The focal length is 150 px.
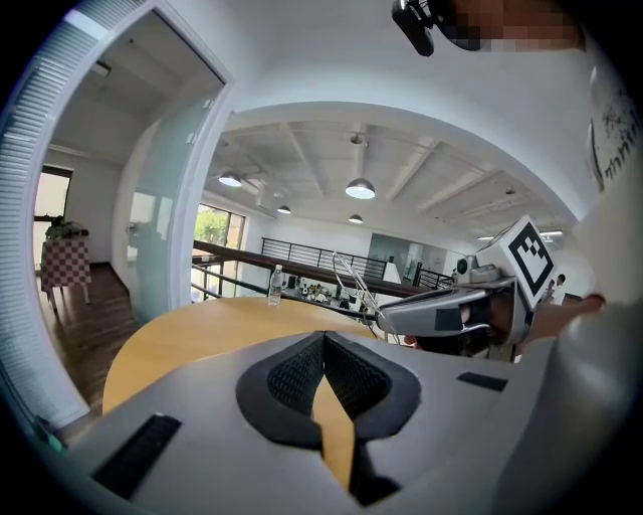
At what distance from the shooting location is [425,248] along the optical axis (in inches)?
233.54

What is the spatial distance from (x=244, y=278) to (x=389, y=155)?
646.0cm

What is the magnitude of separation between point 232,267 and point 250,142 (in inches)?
173.94

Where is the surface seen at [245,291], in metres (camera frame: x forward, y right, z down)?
(4.416, -2.427, 1.113)

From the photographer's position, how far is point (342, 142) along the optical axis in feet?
9.59

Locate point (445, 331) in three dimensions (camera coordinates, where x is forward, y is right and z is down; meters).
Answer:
(0.100, 0.104, 0.064)

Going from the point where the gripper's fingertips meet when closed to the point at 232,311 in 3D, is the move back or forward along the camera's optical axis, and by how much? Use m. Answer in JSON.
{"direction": "forward", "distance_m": 0.513}

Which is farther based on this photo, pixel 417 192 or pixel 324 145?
pixel 417 192

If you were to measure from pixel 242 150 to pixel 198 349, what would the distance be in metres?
4.27

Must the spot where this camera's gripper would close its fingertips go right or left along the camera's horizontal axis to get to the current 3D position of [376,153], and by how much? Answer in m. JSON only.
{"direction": "right", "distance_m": 1.315}

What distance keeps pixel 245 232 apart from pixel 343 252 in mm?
4034

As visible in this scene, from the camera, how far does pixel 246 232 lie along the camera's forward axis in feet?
18.66

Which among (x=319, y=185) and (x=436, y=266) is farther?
(x=436, y=266)

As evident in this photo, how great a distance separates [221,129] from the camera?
862 mm

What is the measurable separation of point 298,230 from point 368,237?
9.375 ft

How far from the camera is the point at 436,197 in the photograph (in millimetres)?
4356

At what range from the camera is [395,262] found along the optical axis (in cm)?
608.6

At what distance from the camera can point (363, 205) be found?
586.8 centimetres

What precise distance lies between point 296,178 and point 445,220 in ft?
21.11

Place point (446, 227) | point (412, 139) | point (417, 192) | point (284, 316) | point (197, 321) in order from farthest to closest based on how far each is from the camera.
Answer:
point (446, 227) > point (417, 192) > point (412, 139) > point (284, 316) > point (197, 321)

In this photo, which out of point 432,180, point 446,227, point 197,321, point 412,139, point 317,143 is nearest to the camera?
point 197,321

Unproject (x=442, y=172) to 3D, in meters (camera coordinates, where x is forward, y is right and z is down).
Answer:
(3.100, 3.180, -2.218)

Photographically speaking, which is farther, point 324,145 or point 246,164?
point 246,164

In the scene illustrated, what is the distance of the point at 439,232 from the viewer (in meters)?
5.64

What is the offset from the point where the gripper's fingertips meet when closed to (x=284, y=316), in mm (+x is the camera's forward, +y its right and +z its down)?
(593, -193, 243)

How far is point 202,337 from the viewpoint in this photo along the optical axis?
1.313 feet

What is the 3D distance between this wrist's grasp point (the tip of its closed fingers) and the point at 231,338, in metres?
0.53
